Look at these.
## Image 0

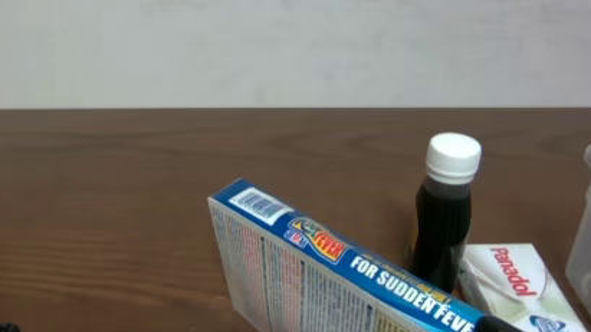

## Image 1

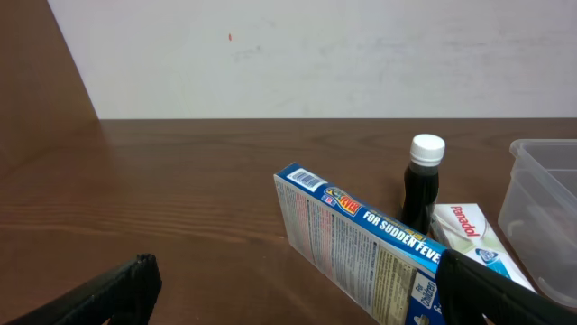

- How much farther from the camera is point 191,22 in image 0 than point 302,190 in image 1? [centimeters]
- 31.7 centimetres
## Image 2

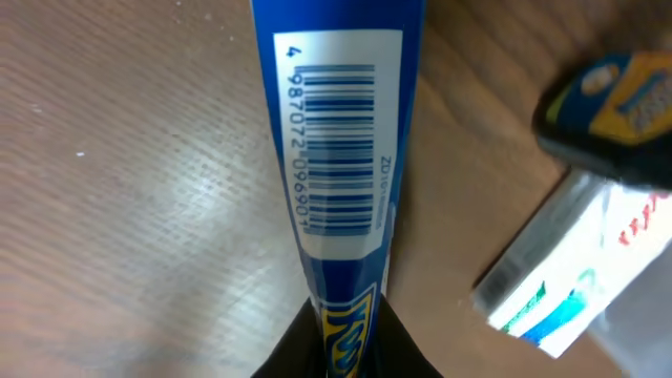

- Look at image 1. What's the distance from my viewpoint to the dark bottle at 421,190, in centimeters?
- Roughly 29.0 centimetres
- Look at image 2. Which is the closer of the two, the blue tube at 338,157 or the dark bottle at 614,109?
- The blue tube
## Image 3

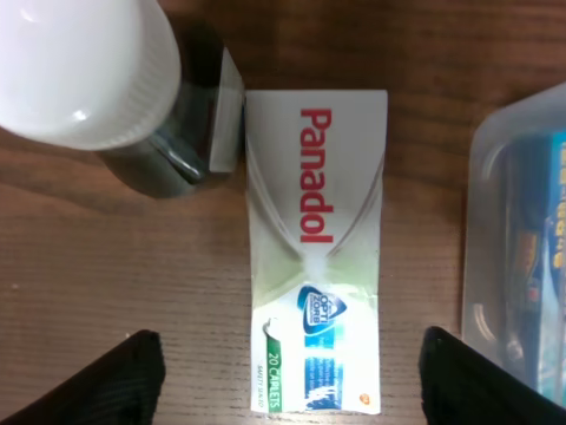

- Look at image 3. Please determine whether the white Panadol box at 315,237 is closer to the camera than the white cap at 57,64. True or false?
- False
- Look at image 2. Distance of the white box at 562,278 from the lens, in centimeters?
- Roughly 16.5 centimetres
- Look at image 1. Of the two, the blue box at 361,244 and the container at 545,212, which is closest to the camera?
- The blue box
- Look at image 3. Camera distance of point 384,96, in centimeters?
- Roughly 13.5 centimetres
